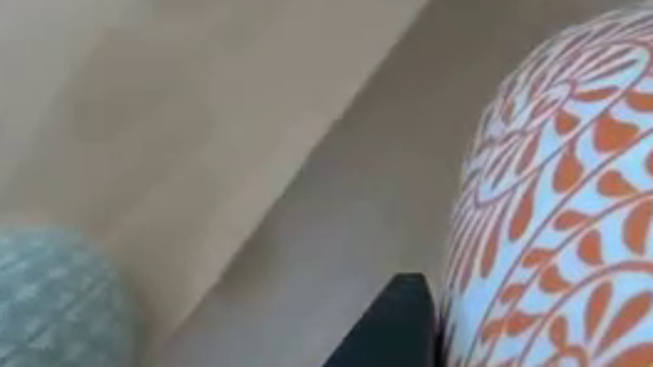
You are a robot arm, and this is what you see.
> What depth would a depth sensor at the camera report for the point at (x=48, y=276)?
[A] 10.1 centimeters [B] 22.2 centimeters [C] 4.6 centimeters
B
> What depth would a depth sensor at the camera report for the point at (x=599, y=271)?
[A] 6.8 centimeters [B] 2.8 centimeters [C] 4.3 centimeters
A
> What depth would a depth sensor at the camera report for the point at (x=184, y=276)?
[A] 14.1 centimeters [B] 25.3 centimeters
B
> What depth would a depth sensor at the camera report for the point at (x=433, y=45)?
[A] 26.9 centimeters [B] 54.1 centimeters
A
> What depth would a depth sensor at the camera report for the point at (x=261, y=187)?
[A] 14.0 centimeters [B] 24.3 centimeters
B
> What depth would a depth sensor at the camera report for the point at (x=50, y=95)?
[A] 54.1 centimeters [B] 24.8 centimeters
B
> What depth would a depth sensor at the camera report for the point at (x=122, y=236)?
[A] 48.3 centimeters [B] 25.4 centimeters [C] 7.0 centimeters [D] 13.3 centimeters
B
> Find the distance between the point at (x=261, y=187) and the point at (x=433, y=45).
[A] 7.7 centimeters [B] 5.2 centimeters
A
